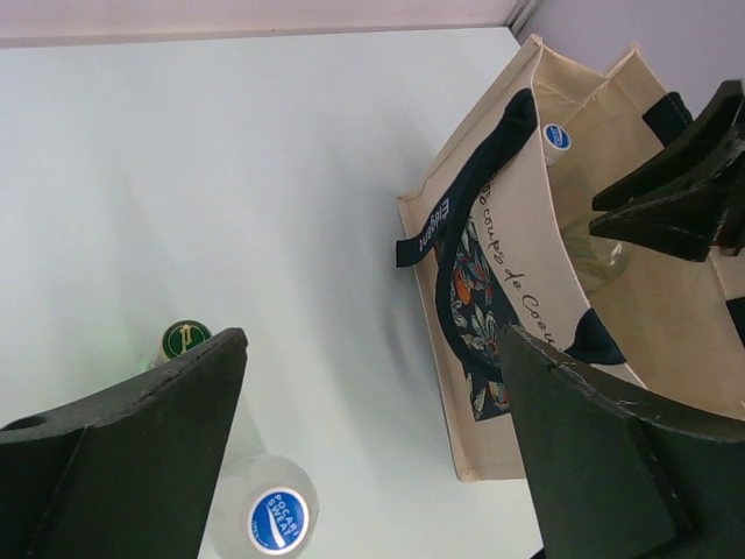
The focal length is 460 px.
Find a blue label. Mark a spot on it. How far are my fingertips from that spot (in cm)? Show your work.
Where the fingertips would meet: at (370, 337), depth ≈ 14.9 cm
Blue label: at (277, 518), depth ≈ 21.9 cm
Forward = object depth − fingertip depth = 21.9 − 14.9 = 7.0 cm
Right of the fingertips ≈ -4.6 cm
Down from the fingertips ≈ 9.6 cm
Total distance = √(forward² + right² + down²) = √(7.0² + (-4.6)² + 9.6²) = 12.7 cm
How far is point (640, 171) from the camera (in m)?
0.355
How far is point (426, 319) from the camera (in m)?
0.523
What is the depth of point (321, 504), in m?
0.412
